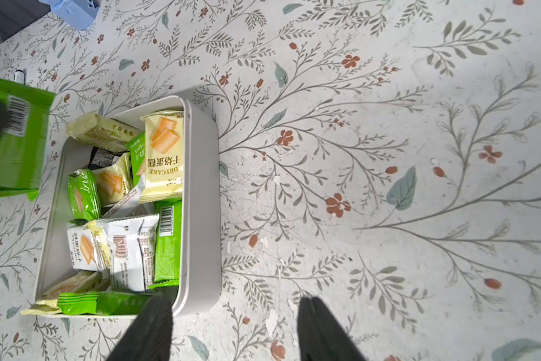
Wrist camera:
Question: Were the photo reflected across its vertical midline, where would the green packet @ (6, 172) end up, right or left?
Answer: right

Question: Suppose the robot is aiming for the pale yellow packet @ (165, 124) but is positioned above the green packet @ (6, 172) by mistake. To fix this, should it move left or right?
Answer: right

